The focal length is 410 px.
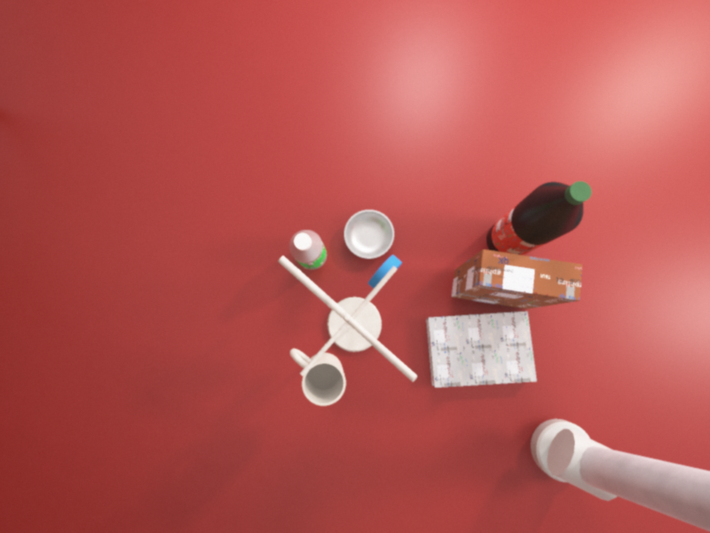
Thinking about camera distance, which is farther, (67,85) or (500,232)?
(67,85)

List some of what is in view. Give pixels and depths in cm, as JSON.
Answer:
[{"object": "mug", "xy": [321, 377], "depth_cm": 71.3}, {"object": "bottle", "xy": [308, 250], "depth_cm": 77.5}, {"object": "book", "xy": [480, 349], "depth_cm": 82.0}]

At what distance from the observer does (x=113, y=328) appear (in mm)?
881

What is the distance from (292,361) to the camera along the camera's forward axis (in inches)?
33.82

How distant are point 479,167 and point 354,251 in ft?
1.115

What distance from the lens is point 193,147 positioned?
94.3cm

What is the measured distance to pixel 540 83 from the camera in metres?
0.944

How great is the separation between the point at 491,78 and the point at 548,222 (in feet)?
1.575

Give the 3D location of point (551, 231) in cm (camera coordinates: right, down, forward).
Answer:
(30.9, -5.5, 64.7)

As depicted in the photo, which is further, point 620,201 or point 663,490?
point 620,201

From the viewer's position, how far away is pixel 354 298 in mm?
864

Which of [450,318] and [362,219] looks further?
[362,219]

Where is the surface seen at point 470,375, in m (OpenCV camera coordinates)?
(0.229, 0.215, 0.813)

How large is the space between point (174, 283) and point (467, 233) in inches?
25.38

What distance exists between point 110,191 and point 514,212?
33.94 inches

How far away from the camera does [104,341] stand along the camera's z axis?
0.877 m

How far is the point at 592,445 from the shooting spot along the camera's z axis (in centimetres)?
69.8

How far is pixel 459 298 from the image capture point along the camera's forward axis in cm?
86.6
